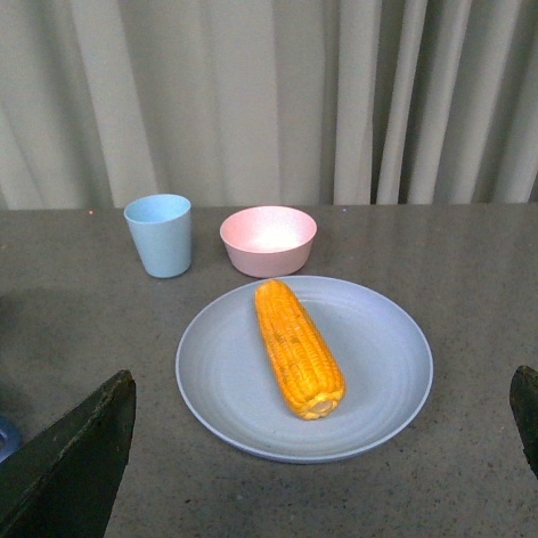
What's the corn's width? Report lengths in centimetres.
about 5 cm
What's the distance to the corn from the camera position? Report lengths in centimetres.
about 35 cm
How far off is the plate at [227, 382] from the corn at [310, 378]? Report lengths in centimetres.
about 9 cm
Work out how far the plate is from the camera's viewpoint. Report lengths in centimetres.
about 40 cm
